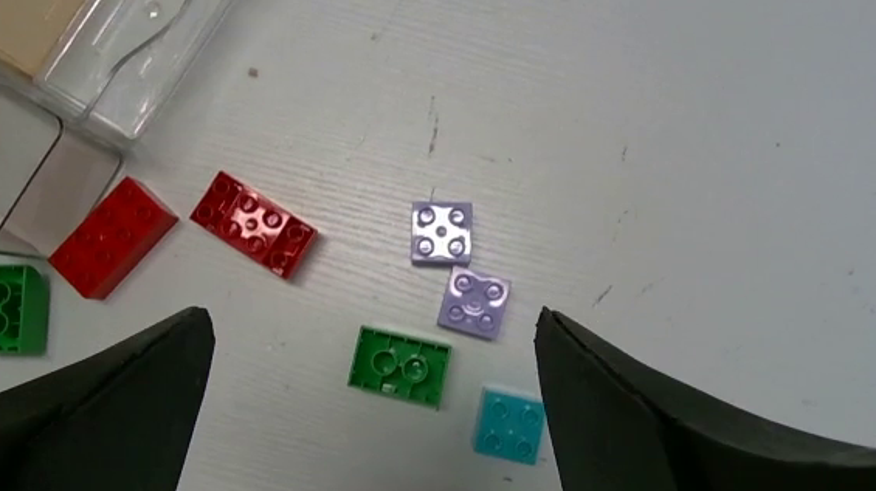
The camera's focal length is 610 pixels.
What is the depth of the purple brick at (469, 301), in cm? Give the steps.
True size ≈ 3.1 cm
Edges: (446, 295), (504, 311)
Size in the image = √((504 − 446)² + (311 − 295)²) = 60 px
Distance from the camera = focal length × true size / size in the image = 610 × 3.1 / 60 = 31.5 cm
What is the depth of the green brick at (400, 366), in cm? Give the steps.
True size ≈ 4.8 cm
Edges: (354, 356), (444, 377)
Size in the image = √((444 − 354)² + (377 − 356)²) = 92 px
Distance from the camera = focal length × true size / size in the image = 610 × 4.8 / 92 = 31.8 cm
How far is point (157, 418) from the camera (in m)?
0.12
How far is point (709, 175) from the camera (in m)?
0.33
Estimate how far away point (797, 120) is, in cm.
33.2
